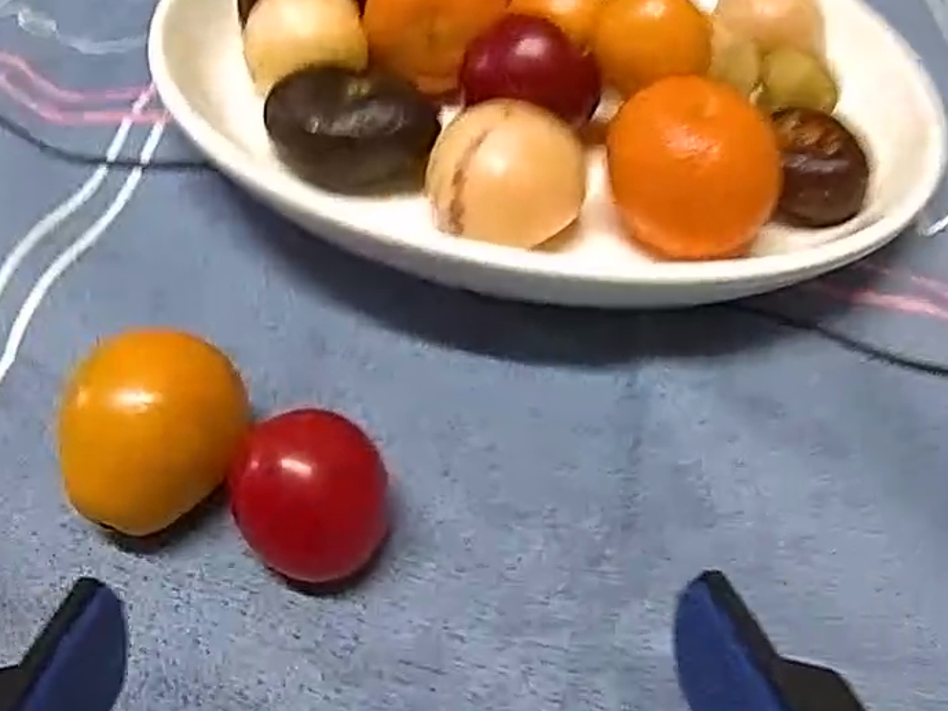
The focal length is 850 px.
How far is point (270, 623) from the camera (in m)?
0.154
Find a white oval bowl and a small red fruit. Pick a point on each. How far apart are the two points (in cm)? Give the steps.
White oval bowl: at (196, 113), depth ≈ 21.2 cm
Small red fruit: at (310, 494), depth ≈ 14.6 cm
Offset in the image plane ≈ 9.7 cm
Depth offset = 21.2 - 14.6 = 6.6 cm
Total distance = √(offset in the image plane² + depth offset²) = √(9.7² + 6.6²) = 11.7 cm
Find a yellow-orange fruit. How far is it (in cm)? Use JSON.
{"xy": [152, 429], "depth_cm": 15.0}
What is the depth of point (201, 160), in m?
0.245
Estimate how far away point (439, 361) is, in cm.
19.6
